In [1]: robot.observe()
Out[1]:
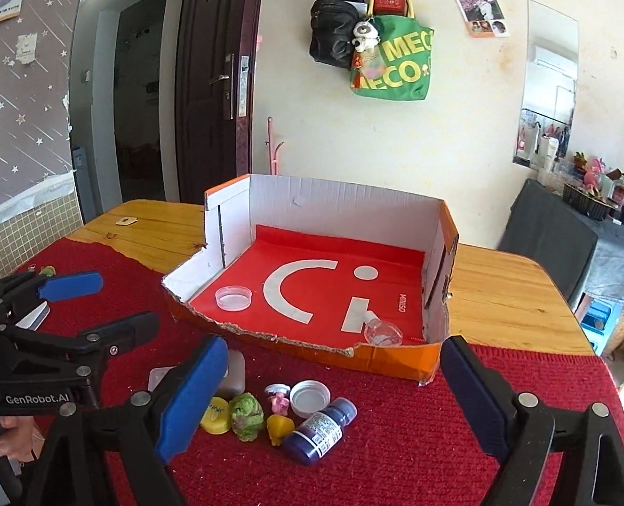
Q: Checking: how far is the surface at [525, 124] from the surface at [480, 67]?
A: Approximately 35.0 cm.
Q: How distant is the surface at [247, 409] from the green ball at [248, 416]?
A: Approximately 1.0 cm.
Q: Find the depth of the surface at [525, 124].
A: Approximately 100.6 cm.
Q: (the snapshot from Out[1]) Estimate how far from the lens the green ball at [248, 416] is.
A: Approximately 18.1 cm.
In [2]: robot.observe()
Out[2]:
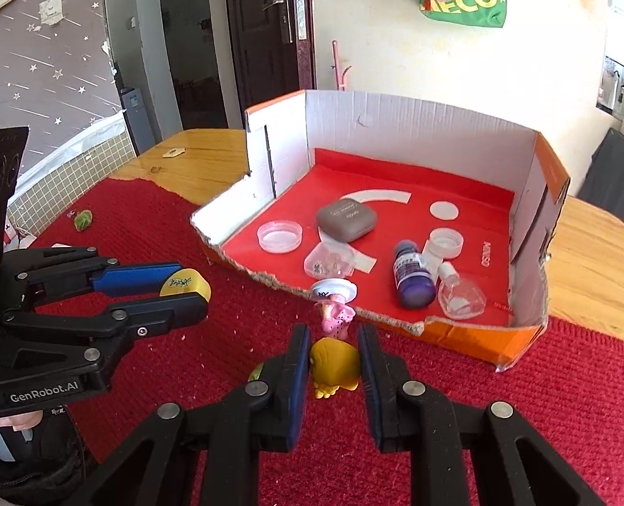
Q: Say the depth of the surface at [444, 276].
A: Approximately 21.3 cm.
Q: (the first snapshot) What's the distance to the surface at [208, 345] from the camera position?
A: Approximately 9.9 cm.
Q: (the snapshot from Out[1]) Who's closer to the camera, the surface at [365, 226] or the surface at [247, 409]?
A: The surface at [247, 409].
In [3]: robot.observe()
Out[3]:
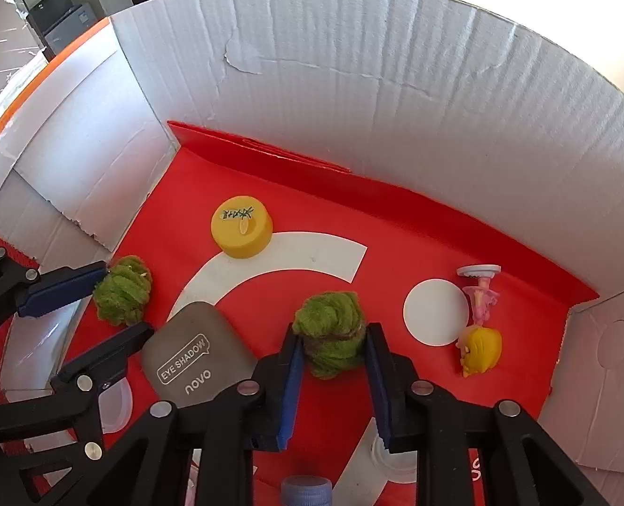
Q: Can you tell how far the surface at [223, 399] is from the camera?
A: Approximately 7.0 cm.
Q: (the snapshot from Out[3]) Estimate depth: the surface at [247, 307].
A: Approximately 14.7 cm.
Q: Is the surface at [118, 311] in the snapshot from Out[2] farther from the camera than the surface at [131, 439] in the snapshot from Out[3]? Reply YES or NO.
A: YES.
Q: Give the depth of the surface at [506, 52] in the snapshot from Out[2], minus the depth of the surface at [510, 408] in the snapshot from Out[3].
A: 73.2 cm.
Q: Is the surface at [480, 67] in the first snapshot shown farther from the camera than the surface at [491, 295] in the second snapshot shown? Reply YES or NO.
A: YES.
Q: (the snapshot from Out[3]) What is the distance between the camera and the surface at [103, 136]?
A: Approximately 14.5 cm.
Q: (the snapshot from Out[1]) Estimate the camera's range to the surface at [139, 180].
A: Approximately 231.6 cm.
